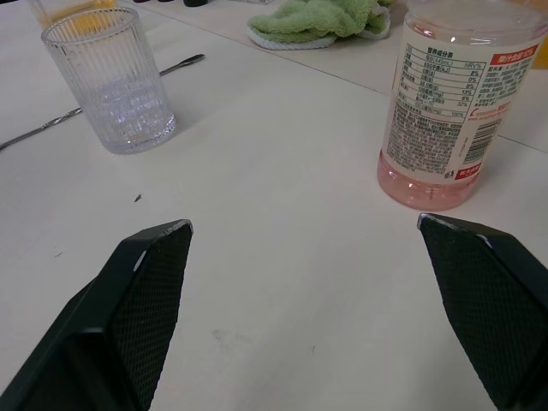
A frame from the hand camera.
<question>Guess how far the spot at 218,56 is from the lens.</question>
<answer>39.8cm.</answer>
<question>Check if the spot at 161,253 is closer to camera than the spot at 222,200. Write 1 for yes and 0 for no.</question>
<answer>1</answer>
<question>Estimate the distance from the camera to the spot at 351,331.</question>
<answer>16.2cm.</answer>
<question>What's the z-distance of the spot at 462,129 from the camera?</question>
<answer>16.7cm.</answer>
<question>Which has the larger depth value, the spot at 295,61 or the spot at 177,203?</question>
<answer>The spot at 295,61.</answer>
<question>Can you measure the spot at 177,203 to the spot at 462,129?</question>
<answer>18.0cm.</answer>
